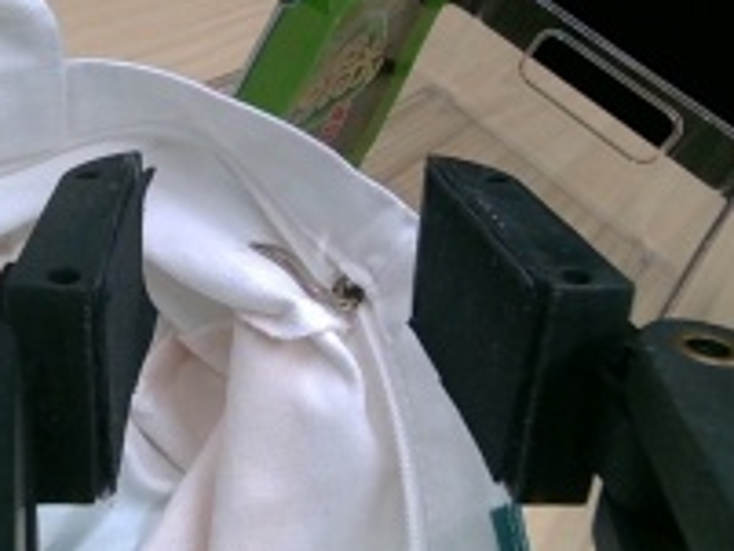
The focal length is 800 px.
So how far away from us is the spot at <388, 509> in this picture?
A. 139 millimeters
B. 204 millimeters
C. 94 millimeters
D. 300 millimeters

B

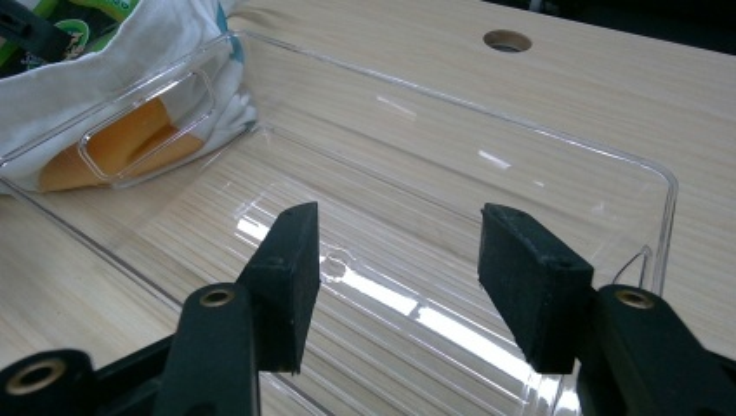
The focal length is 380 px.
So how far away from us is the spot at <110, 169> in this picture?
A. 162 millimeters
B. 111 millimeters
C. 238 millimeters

C

